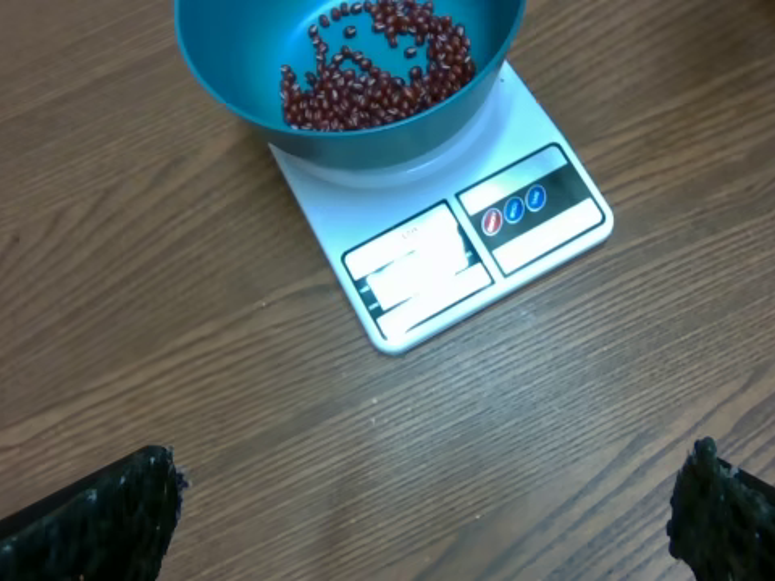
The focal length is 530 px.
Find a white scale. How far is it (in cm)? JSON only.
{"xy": [444, 226], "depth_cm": 29.3}
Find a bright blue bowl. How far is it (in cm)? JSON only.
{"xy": [241, 34], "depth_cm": 28.5}
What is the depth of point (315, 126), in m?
0.288
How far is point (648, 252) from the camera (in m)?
0.302
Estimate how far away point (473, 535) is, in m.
0.264
